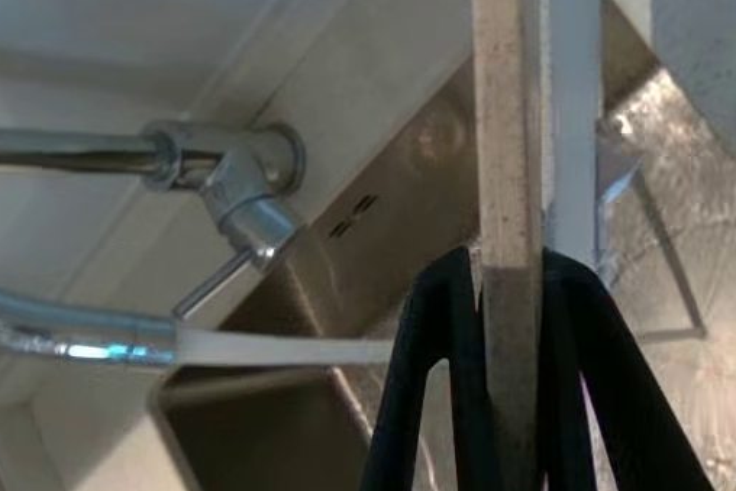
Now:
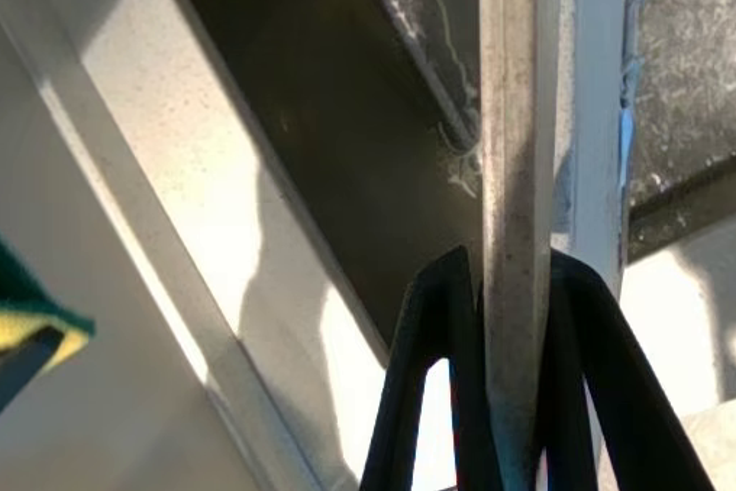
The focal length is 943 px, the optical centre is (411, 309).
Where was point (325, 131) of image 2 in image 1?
out of view
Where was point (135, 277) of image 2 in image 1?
out of view
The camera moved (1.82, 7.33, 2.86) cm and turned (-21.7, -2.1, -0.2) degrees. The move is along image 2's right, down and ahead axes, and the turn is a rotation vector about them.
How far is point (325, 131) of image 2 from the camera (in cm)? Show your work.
Match in image 1: out of view, so can't triangulate
Estimated depth ≈ 91.5 cm
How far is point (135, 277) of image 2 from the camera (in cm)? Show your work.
Match in image 1: out of view, so can't triangulate
Estimated depth ≈ 90.3 cm
